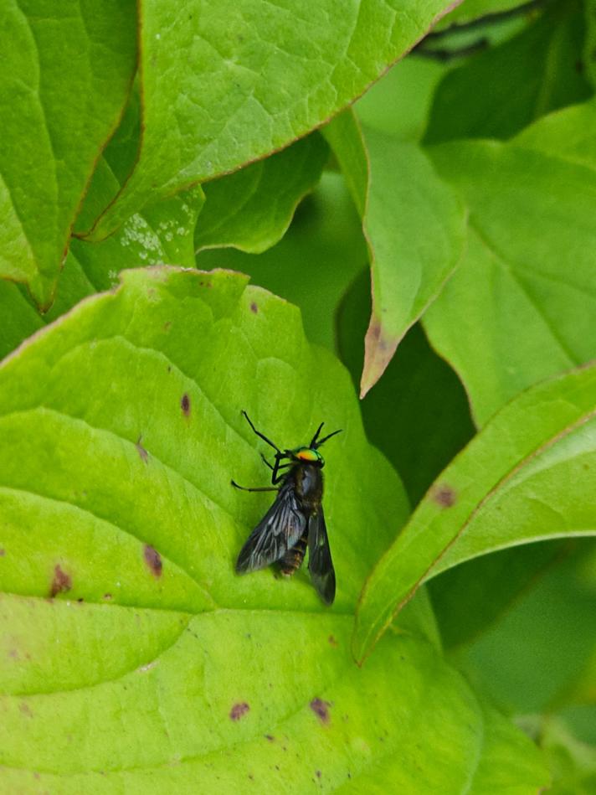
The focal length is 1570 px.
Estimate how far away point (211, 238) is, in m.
0.113
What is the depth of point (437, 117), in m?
0.149
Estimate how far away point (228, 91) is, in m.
0.093
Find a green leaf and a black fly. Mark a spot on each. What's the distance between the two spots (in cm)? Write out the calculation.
Green leaf: pixel (398, 231), depth ≈ 11.9 cm
Black fly: pixel (292, 517), depth ≈ 11.6 cm
Gap in the image plane ≈ 2.3 cm
Depth gap = 11.9 − 11.6 = 0.3 cm
Straight-line distance = √(gap in the image plane² + depth gap²) = √(2.3² + 0.3²) = 2.3 cm
